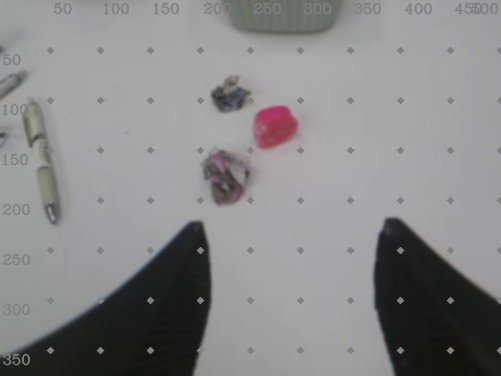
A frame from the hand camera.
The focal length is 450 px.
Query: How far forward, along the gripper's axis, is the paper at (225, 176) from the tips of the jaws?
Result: 22.2 cm
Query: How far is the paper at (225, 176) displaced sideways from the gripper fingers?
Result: left 4.9 cm
